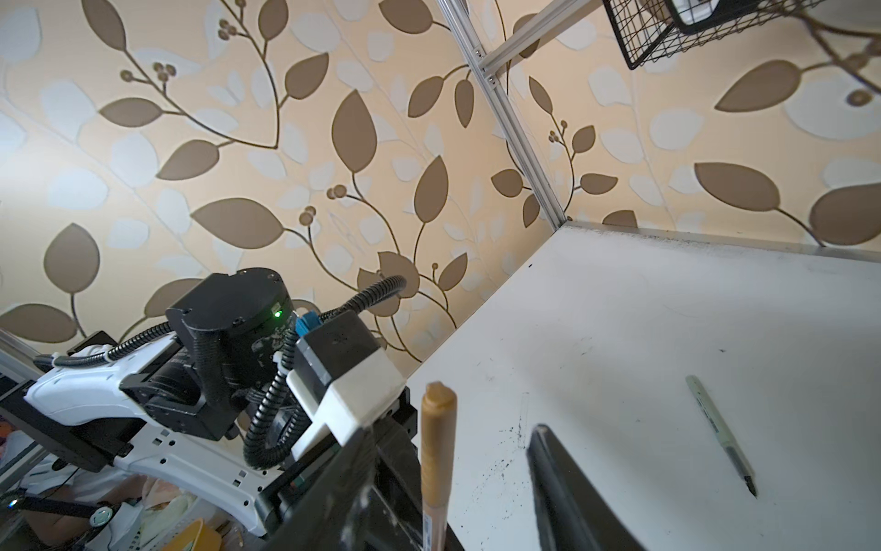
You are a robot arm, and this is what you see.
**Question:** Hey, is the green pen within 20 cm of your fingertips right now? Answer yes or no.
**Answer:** no

